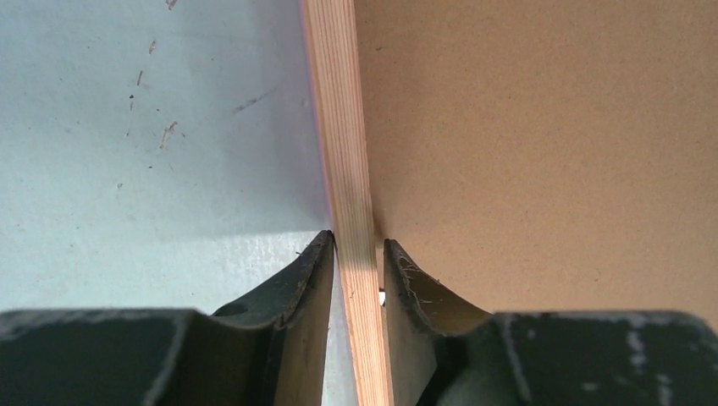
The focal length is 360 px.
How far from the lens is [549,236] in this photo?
0.161 metres

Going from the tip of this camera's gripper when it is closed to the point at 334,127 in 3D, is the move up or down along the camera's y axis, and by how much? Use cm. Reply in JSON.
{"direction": "up", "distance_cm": 4.4}

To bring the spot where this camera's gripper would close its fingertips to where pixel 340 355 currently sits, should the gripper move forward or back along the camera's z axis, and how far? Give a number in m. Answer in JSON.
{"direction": "forward", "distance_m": 0.042}

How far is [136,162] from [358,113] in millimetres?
83

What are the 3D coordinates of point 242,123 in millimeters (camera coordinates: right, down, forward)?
(-44, -30, 134)

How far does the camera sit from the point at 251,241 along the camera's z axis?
0.505 feet

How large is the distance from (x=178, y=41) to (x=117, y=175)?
5.4 cm

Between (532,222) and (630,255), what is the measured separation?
0.055 meters

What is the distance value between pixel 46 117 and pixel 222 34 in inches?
2.54

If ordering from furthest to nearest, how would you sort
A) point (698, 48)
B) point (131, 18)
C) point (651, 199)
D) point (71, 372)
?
point (651, 199)
point (698, 48)
point (131, 18)
point (71, 372)

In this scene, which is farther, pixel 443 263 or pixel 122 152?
pixel 443 263

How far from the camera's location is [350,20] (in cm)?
11.8

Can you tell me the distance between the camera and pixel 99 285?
14.8 centimetres

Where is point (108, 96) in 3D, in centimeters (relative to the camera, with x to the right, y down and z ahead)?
(-8.5, -3.6, 12.1)

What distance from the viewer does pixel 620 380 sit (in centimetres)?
3.1

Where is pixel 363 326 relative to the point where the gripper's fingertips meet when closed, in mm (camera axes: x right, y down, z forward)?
(3, 36, 9)

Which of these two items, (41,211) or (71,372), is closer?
(71,372)

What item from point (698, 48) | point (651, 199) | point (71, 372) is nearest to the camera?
point (71, 372)

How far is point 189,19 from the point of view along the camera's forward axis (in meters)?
0.118

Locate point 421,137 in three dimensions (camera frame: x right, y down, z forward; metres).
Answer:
(0.023, -0.026, 0.140)

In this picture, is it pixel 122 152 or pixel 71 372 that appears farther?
pixel 122 152

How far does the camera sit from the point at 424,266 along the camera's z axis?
16.2 centimetres

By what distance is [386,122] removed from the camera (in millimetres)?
136

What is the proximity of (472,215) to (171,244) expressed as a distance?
12.5cm

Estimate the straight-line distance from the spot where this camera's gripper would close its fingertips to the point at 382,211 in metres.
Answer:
0.018

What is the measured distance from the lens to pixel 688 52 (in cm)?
13.7

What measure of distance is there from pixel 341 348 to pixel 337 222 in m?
0.086
